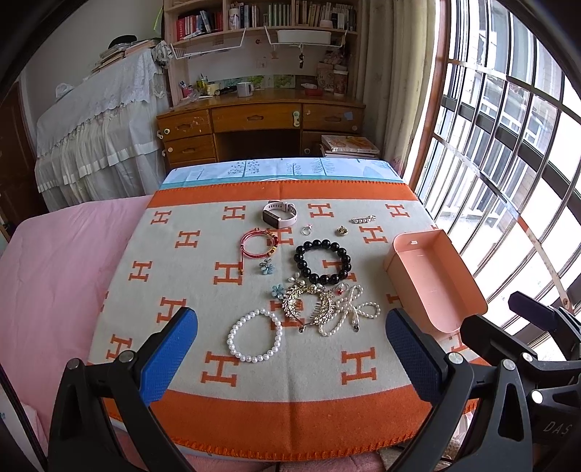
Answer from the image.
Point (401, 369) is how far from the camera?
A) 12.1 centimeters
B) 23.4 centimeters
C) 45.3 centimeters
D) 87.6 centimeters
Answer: B
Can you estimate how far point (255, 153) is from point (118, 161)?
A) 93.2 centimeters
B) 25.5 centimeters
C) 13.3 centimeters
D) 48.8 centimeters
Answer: A
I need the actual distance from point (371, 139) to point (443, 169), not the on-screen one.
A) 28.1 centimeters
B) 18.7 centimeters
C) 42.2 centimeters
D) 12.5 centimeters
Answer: C
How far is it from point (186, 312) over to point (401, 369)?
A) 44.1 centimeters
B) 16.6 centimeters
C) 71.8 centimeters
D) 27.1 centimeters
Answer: D
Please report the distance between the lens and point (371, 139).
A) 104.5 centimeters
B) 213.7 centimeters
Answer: A
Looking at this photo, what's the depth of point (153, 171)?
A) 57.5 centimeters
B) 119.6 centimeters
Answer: B
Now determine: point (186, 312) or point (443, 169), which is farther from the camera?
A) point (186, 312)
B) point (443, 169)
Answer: B
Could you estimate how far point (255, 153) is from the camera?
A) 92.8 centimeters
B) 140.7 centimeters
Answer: B
